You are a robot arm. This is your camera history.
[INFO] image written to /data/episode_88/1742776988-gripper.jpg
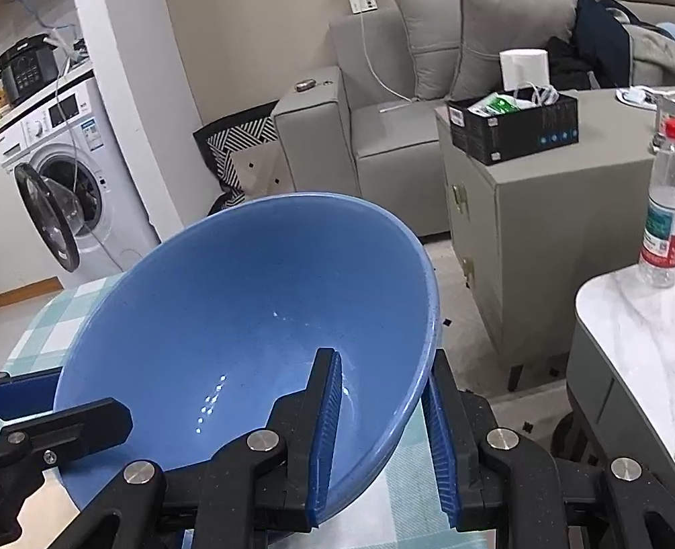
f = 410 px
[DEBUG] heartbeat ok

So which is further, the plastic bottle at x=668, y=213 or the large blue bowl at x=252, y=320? The plastic bottle.
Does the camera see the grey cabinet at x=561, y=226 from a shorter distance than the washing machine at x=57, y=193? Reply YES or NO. YES.
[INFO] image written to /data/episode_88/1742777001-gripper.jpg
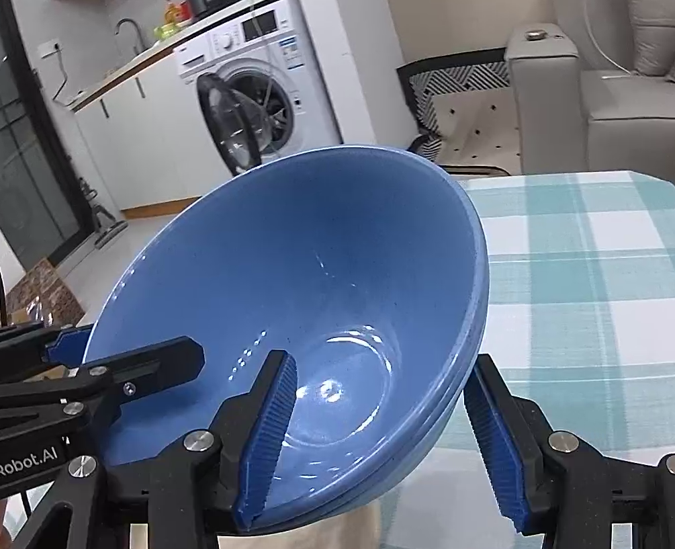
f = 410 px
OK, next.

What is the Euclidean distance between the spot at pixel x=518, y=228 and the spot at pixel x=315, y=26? Around 115.4cm.
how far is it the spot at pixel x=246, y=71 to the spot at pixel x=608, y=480 Around 159.1cm.
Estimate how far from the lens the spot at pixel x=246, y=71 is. Around 137.9cm.
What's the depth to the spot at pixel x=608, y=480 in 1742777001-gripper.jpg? Around 5.8cm.
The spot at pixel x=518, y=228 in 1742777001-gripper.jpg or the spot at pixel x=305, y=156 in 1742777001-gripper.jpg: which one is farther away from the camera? The spot at pixel x=518, y=228 in 1742777001-gripper.jpg.
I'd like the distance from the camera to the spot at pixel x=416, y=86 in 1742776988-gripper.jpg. Around 142.5cm.
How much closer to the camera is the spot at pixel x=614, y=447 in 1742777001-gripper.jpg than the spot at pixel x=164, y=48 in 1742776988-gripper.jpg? 124.9cm.
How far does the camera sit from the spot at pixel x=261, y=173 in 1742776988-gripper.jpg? Around 194.3cm.
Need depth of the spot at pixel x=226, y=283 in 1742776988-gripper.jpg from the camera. Around 21.1cm.
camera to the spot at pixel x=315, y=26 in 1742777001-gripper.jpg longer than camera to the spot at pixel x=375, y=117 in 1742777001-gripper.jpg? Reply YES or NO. NO.
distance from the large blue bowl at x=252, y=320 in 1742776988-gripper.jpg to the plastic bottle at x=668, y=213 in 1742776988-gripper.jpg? Around 48.0cm.
